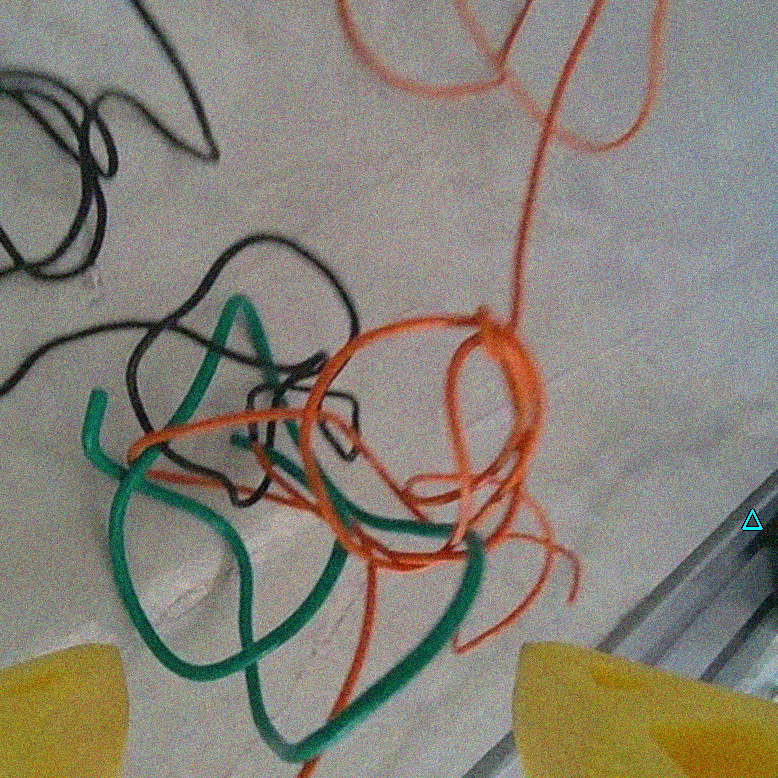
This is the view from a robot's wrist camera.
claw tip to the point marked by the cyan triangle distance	29.0 cm
